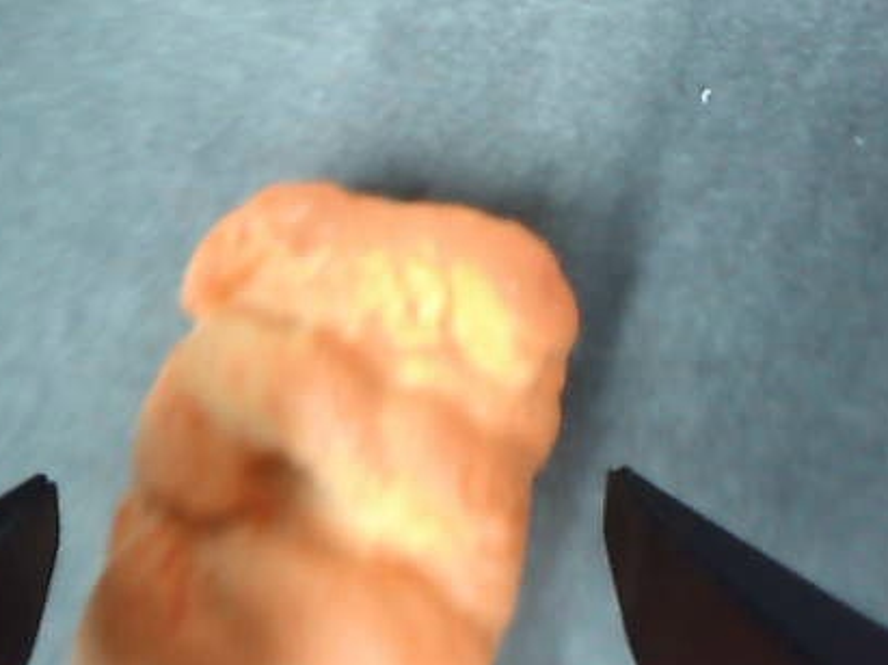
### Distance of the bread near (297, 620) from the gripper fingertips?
Looks like 16mm.

